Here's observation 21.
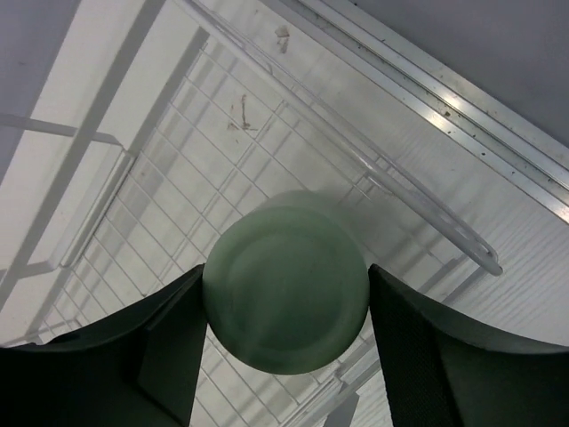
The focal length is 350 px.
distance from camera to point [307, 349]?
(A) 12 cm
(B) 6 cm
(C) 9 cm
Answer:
A
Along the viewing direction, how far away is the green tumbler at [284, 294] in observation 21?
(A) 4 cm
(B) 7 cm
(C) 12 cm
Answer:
C
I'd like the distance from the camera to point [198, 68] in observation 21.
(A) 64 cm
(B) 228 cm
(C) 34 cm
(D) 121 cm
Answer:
C
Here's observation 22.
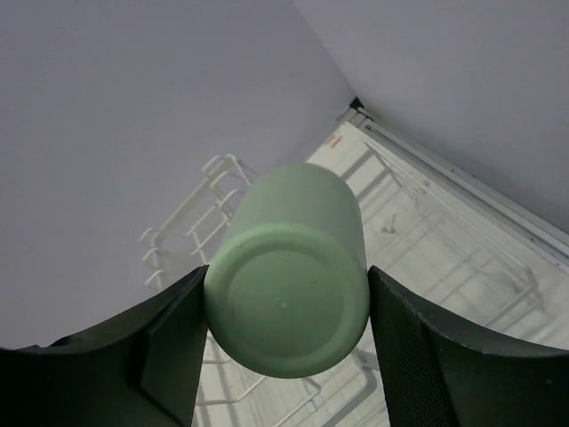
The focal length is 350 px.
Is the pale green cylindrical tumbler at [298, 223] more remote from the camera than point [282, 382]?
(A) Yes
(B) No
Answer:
B
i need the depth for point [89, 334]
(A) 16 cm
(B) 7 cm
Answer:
B
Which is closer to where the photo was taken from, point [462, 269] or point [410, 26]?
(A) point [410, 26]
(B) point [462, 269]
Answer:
A
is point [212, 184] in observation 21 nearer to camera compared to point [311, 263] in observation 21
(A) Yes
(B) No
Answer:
B
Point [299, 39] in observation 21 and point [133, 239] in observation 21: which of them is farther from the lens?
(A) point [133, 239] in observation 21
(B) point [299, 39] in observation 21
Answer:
A
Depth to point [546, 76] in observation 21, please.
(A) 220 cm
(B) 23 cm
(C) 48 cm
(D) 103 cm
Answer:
B
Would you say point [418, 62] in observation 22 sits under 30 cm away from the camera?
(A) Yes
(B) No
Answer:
B
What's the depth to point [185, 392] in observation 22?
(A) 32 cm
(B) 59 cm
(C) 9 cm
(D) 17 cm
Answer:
C
